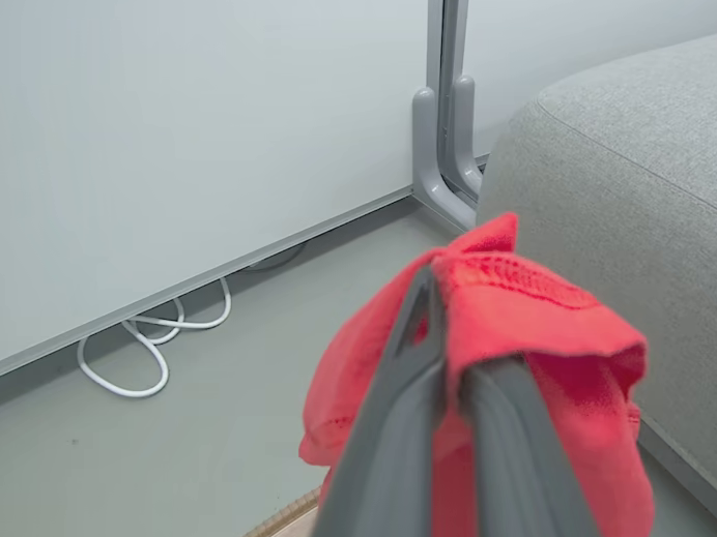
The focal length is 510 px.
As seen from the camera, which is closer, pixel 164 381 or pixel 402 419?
pixel 402 419

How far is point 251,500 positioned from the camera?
570mm

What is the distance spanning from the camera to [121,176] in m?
0.58

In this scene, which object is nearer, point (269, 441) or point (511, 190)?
point (511, 190)

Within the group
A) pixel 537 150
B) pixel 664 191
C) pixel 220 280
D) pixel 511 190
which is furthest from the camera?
pixel 220 280

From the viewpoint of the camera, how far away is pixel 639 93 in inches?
17.19

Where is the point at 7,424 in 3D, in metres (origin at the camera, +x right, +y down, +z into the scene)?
(-0.401, 0.181, 0.670)

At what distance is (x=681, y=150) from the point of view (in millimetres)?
372

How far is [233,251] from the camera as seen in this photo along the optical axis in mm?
718

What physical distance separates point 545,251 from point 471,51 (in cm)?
39.9

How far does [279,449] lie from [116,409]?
20.9 cm

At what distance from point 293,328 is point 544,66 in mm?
606

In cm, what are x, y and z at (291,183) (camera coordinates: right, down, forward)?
(-8.6, -11.5, 70.4)

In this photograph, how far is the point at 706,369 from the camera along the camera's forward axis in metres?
0.36

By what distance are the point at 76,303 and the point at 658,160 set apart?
0.64 metres

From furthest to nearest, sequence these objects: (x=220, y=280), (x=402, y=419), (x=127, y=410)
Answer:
(x=220, y=280)
(x=127, y=410)
(x=402, y=419)

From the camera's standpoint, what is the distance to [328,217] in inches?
30.40

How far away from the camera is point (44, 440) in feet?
2.13

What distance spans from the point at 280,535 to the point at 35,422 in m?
0.41

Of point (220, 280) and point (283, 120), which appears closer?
point (283, 120)

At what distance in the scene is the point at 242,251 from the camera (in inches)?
28.62

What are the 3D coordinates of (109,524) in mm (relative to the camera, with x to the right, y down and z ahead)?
(-247, 258, 571)

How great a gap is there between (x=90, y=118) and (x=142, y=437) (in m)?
0.35
